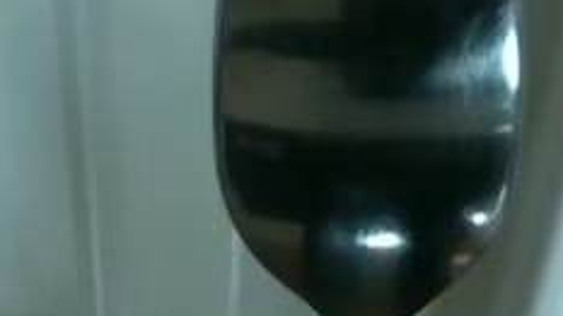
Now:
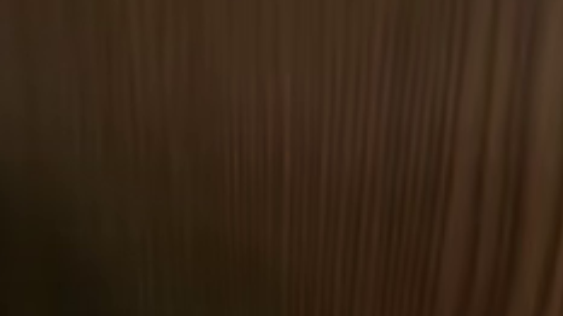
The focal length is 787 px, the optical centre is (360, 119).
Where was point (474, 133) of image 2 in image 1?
out of view
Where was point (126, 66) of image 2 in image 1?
out of view
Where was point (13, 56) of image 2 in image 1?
out of view
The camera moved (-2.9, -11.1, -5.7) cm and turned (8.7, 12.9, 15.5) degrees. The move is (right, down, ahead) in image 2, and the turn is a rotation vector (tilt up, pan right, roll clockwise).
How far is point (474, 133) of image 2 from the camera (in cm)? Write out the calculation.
Same point in image 1: out of view, so can't triangulate
Depth ≈ 18.9 cm
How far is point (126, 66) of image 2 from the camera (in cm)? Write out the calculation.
Same point in image 1: out of view, so can't triangulate
Depth ≈ 19.0 cm
